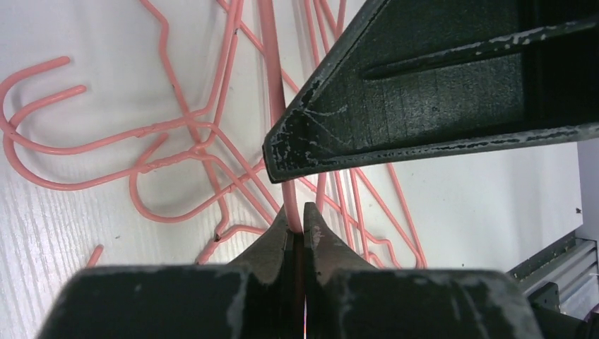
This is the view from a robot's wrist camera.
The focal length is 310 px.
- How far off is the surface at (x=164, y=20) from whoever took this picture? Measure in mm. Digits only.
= 209
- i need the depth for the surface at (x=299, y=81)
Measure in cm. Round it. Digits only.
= 27
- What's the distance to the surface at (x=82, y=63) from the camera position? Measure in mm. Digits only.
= 186
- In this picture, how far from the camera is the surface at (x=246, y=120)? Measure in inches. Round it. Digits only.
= 9
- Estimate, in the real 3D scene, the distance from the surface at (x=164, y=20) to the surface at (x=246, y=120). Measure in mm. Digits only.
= 88
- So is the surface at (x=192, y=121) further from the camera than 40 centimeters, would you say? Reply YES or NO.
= NO
